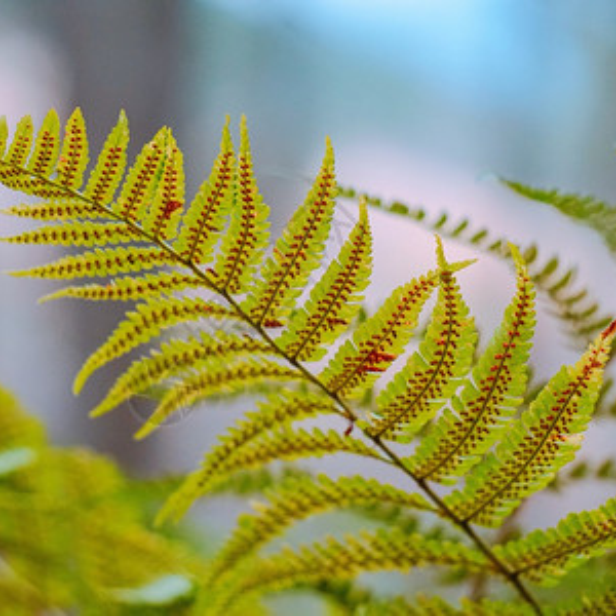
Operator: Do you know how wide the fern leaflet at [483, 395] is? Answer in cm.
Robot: 1.4 centimetres
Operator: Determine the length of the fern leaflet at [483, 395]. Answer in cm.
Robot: 6.0 centimetres
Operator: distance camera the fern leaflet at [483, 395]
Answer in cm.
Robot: 29.9 centimetres
